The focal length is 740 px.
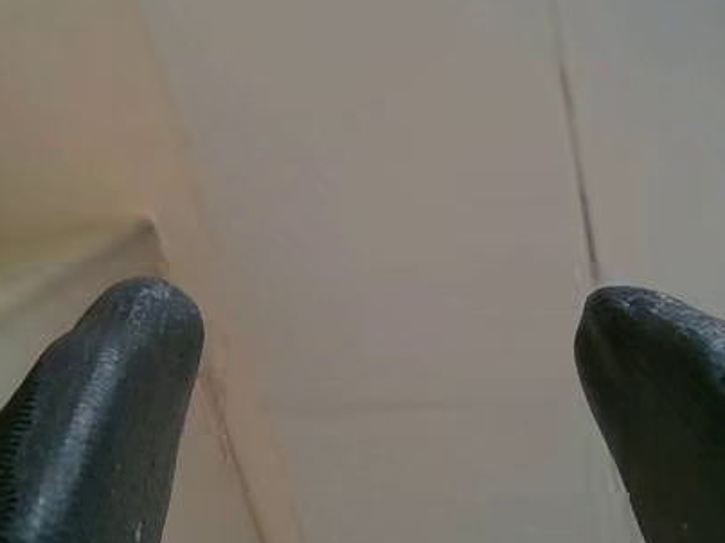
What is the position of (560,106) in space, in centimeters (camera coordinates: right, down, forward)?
(8.3, -6.9, 30.3)

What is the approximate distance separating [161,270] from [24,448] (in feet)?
1.189

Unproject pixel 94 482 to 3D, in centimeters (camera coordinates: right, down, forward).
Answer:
(-2.3, 1.8, 6.3)

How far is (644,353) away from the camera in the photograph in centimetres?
8.3

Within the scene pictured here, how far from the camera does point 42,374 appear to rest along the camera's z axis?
0.071m

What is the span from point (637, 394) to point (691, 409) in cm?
1.2

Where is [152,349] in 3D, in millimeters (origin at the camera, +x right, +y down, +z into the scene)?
(-24, 9, 82)

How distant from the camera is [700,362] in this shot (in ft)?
0.242

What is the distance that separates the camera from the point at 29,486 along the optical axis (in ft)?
0.193

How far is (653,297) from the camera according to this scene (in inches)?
3.52

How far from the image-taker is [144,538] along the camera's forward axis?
0.078 m

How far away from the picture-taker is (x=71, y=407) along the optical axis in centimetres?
6.6

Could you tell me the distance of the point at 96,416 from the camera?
66mm

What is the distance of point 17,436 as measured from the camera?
0.063 metres
